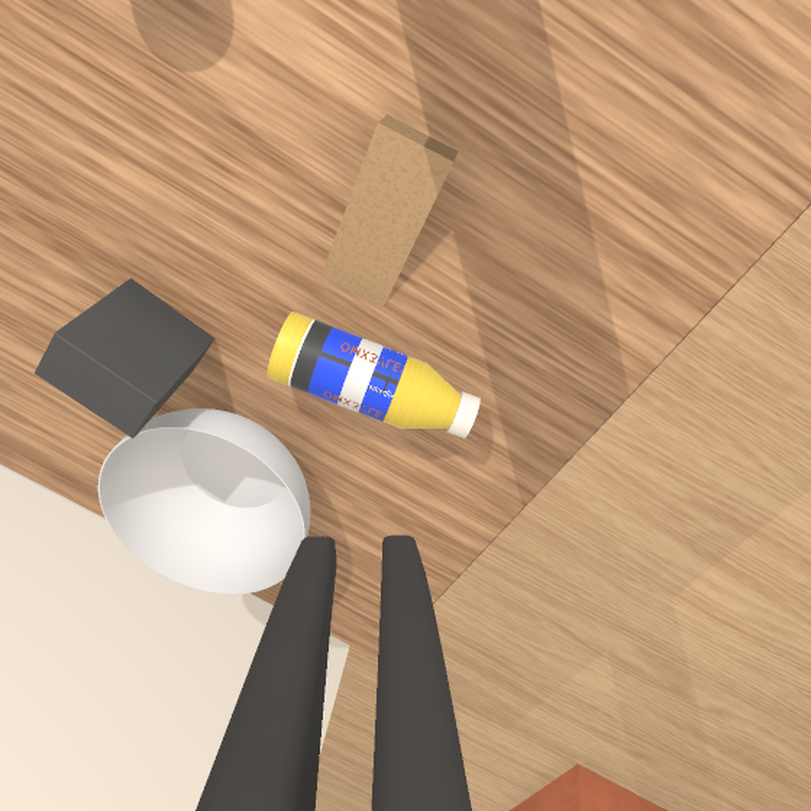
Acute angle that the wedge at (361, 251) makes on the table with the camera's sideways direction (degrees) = 65
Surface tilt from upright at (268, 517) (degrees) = 47
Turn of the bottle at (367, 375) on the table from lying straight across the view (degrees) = 19
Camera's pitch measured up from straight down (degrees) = 32
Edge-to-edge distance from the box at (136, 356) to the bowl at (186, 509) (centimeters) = 0.7
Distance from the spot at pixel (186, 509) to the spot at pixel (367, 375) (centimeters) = 22.5
